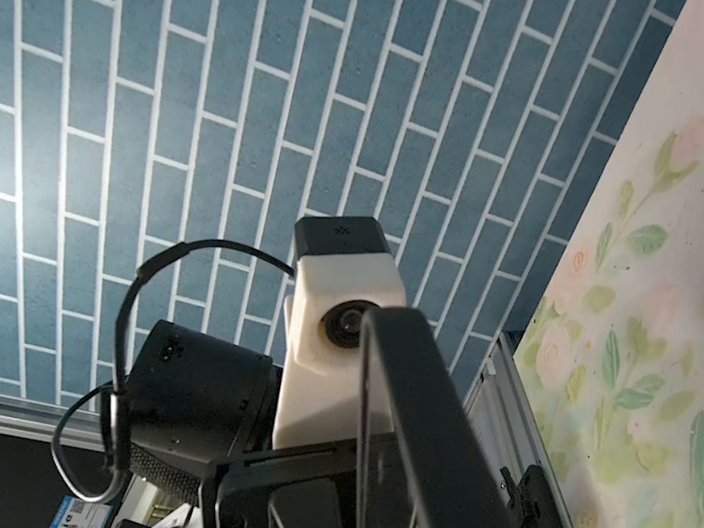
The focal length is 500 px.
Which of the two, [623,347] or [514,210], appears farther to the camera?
[514,210]

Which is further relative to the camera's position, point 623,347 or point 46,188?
point 46,188

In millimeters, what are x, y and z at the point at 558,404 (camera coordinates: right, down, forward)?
(208, 132, 467)

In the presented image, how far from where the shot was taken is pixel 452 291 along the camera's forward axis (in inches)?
24.97

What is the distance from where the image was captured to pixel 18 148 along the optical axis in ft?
1.941

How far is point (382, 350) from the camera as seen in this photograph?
8.5 centimetres

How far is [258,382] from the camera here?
0.781 ft

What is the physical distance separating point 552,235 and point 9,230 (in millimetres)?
621

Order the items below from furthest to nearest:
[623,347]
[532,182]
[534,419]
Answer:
[532,182], [534,419], [623,347]

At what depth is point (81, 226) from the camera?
0.626m

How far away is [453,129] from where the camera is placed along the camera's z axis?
0.548m

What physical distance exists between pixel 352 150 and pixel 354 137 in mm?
13

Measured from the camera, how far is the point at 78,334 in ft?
2.264

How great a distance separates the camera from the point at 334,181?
582 mm

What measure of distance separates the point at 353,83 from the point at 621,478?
1.412ft

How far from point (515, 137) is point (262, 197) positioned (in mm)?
293

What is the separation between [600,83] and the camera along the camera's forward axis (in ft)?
1.697

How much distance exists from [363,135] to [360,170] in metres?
0.036

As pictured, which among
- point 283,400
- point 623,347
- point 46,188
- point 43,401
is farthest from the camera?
point 43,401

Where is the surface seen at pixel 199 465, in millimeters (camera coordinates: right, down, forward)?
(-61, 79, 220)

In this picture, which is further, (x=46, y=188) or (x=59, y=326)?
(x=59, y=326)

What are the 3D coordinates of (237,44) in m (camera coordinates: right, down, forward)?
(-0.106, -0.201, 0.532)

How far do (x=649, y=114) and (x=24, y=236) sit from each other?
0.677 metres
